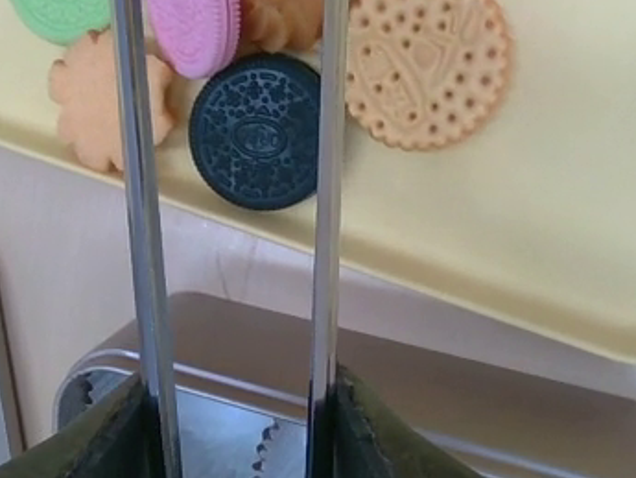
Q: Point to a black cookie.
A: (259, 130)
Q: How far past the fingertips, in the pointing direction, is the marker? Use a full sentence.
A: There isn't a marker in this view.
